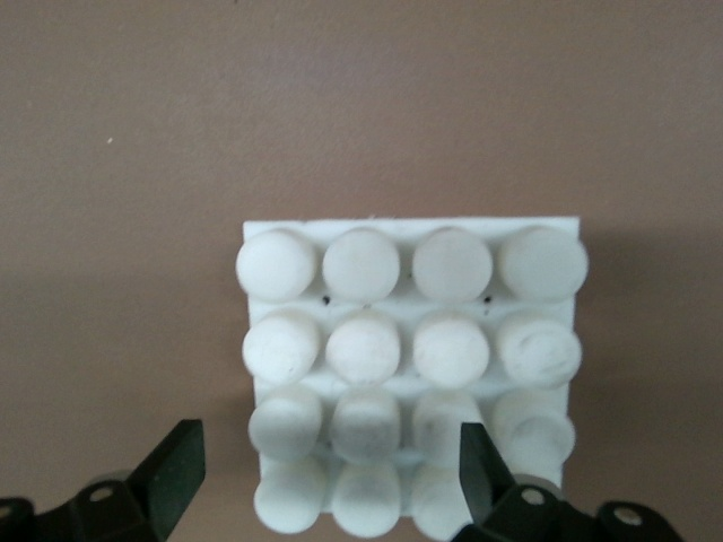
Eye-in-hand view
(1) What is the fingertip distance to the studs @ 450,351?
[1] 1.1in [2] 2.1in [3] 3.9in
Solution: [2] 2.1in
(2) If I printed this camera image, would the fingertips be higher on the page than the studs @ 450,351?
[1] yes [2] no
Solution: [2] no
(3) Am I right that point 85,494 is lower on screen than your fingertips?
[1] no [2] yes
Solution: [2] yes
